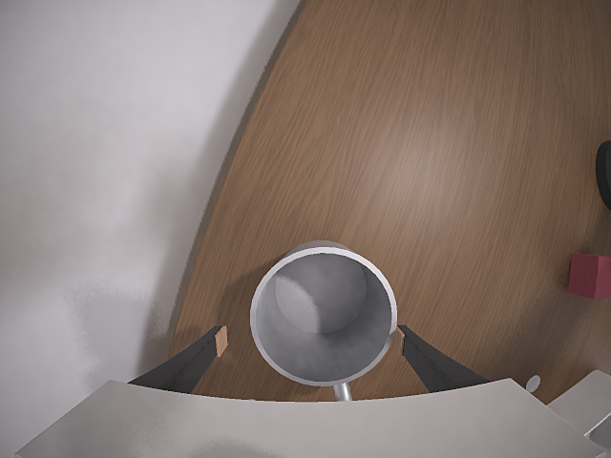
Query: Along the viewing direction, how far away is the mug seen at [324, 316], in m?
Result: Roughly 0.242m.
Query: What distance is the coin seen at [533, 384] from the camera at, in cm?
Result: It's 23.7cm away.
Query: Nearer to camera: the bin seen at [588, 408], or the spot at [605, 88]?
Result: the bin seen at [588, 408]
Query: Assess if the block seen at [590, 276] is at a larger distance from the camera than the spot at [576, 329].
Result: No.
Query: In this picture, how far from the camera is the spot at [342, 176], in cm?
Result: I'd say 24.5cm.
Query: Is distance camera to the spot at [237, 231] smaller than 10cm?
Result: No.
